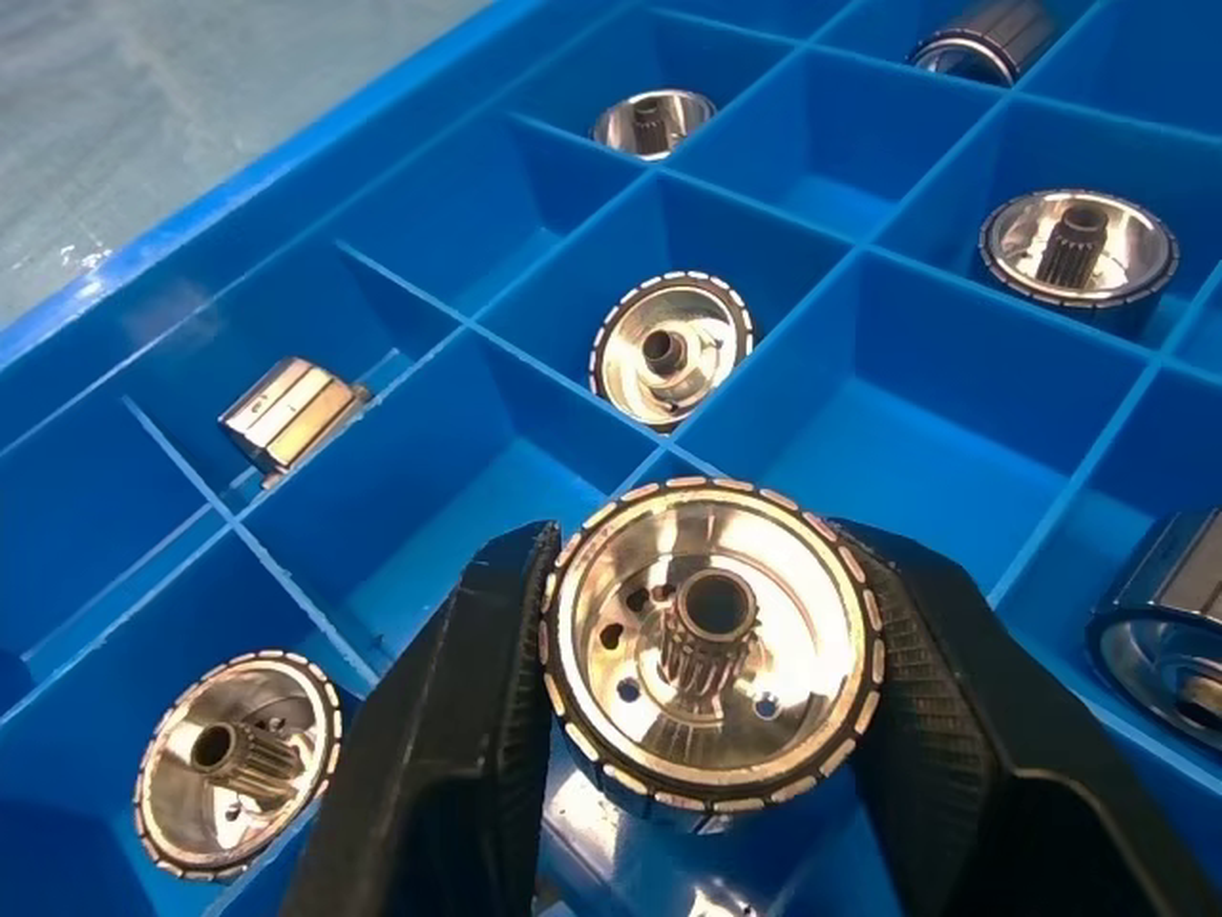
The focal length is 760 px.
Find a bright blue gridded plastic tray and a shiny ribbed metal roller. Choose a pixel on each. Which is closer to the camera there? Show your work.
Bright blue gridded plastic tray: pixel (440, 247), depth ≈ 19.2 cm
Shiny ribbed metal roller: pixel (715, 629), depth ≈ 8.1 cm
Compare the depths: 8.1 < 19.2
Closer: shiny ribbed metal roller
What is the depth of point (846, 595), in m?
0.082
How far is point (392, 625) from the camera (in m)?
0.149
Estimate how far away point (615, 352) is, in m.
0.152
